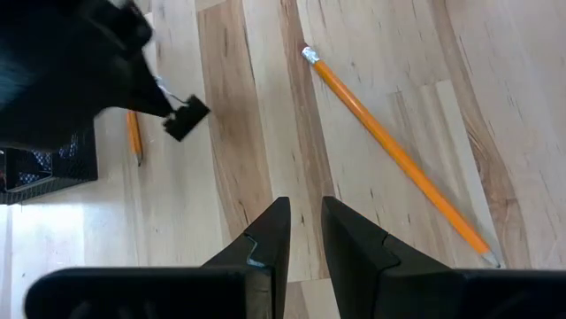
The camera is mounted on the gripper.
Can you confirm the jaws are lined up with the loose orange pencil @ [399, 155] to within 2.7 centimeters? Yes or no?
No.
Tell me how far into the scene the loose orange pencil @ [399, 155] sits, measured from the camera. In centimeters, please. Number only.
18.5
